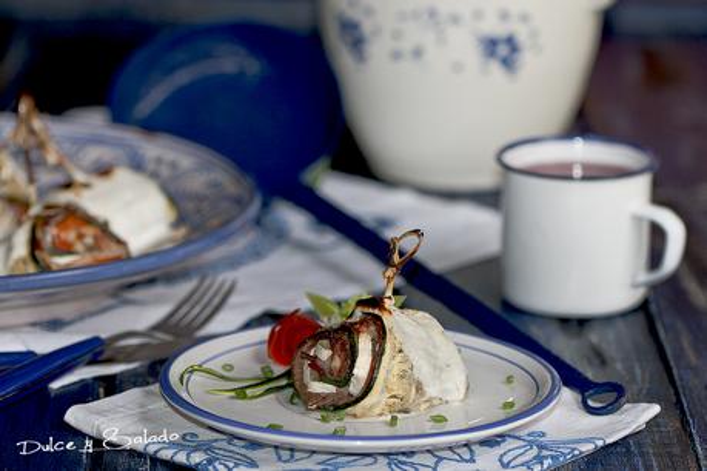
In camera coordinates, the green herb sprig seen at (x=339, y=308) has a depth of 36.5 in.
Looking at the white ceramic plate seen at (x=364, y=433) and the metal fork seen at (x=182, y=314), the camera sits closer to the white ceramic plate.
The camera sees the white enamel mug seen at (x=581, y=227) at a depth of 39.5 in.
